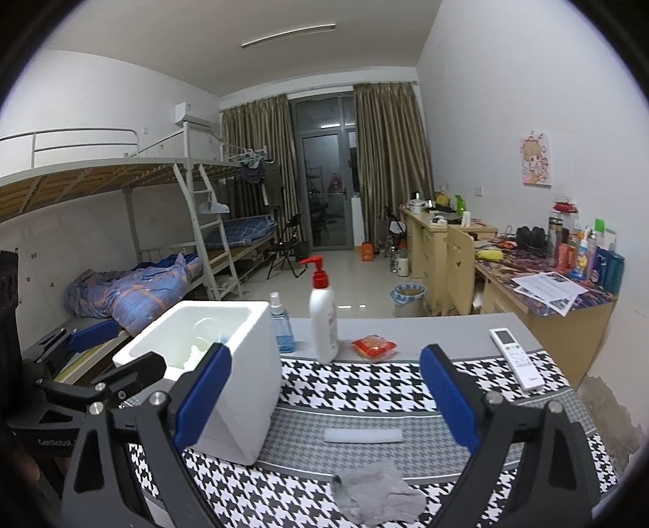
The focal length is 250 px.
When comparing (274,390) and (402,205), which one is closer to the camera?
(274,390)

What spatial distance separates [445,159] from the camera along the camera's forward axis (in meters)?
2.588

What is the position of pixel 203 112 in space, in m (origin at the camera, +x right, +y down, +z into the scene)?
(-1.985, -2.687, 3.071)

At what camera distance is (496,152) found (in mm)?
1374

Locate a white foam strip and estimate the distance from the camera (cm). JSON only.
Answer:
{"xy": [363, 437], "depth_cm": 28.1}

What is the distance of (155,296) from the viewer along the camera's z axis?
1.297 metres

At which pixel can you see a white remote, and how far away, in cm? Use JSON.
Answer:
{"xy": [515, 358], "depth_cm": 34.3}

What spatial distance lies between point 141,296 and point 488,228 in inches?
96.49

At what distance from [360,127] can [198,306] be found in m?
3.789

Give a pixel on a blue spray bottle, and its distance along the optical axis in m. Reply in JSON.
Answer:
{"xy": [282, 325], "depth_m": 0.483}

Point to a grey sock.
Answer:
(377, 500)

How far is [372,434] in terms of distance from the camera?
0.283 m

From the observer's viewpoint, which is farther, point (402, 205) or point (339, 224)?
point (339, 224)

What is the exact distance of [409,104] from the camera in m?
3.001

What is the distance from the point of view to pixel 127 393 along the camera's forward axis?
9.2 cm

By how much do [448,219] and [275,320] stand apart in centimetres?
193.7

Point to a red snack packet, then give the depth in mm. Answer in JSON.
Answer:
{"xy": [373, 347], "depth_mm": 449}

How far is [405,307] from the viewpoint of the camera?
69.45 inches

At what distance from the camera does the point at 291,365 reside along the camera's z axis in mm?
457

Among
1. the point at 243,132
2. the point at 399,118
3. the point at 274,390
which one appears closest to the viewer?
the point at 274,390

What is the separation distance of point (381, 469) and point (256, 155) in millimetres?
3453

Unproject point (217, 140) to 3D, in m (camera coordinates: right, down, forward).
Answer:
(-1.860, -2.347, 3.548)
